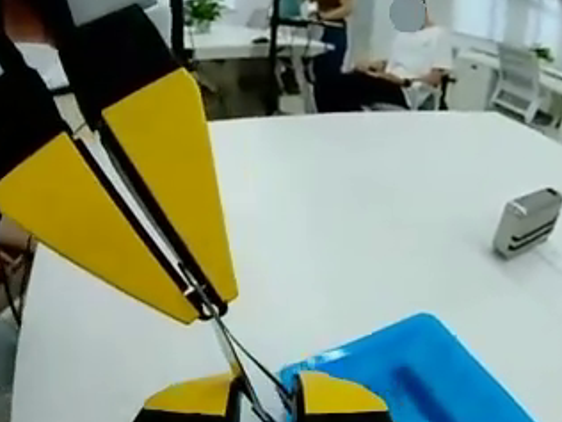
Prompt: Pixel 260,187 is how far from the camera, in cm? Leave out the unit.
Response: 50.4

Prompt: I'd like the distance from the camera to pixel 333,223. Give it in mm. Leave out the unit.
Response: 439

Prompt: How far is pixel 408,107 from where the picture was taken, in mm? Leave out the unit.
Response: 1969

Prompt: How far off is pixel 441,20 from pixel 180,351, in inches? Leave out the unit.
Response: 170.8

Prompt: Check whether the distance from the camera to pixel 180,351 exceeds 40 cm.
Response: no

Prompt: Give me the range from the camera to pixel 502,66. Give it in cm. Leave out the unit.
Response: 230.9

